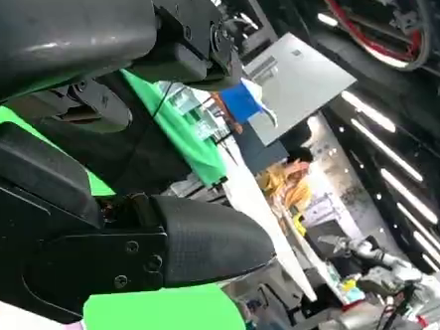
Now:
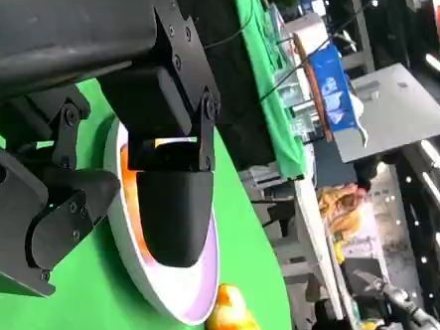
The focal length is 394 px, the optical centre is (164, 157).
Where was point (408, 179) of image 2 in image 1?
[341, 129]
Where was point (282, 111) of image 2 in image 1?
[181, 120]
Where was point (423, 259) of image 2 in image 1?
[378, 196]
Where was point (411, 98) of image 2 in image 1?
[307, 64]
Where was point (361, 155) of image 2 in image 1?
[279, 134]
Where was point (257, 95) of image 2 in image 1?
[148, 113]
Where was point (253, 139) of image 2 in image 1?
[162, 157]
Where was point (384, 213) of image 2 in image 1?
[332, 165]
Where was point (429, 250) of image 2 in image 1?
[380, 187]
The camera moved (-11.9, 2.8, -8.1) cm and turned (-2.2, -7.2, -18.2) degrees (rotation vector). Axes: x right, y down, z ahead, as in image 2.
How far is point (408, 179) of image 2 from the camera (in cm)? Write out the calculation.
Same point in image 1: (341, 129)
Lens distortion: small
Corrected for the turn = (341, 129) rotated by (2.2, 7.2, 18.2) degrees = (406, 180)
Disparity in x = 406 − 408 = -2 px, too small to triangulate
Depth ≈ 531.5 cm
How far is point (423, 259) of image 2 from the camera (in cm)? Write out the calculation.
Same point in image 1: (378, 196)
Lens distortion: too large to triangulate
Depth ≈ 535.5 cm
